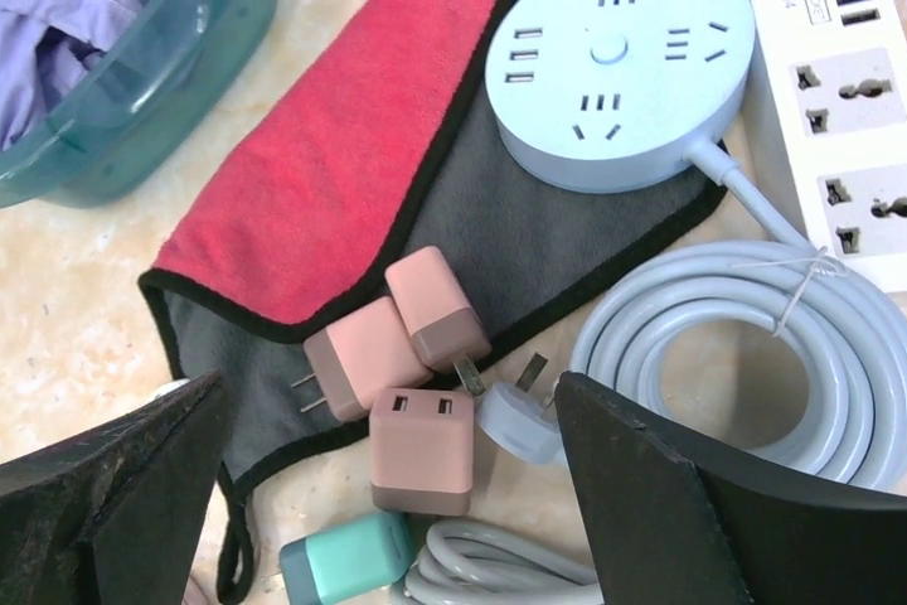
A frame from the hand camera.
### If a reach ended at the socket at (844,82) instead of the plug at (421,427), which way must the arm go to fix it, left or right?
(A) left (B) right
A

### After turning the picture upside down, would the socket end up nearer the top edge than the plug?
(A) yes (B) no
B

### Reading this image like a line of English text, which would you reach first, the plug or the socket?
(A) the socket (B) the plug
B

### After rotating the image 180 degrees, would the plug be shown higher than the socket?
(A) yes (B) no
A

